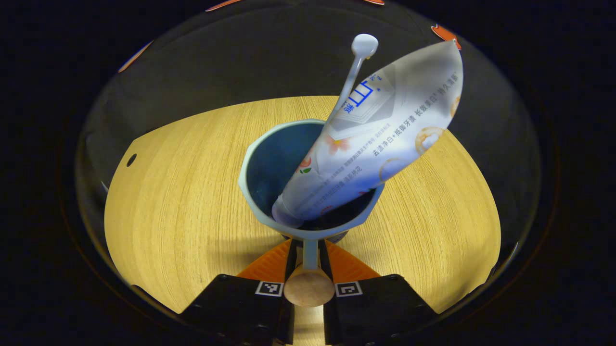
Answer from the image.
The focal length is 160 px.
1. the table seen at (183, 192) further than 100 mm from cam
Yes
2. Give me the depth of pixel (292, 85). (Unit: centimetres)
29.3 cm
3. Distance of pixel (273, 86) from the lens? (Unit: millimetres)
289 mm
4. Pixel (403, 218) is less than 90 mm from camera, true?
No
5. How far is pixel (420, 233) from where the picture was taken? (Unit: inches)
6.5 in
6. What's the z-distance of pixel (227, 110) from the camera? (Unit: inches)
12.2 in
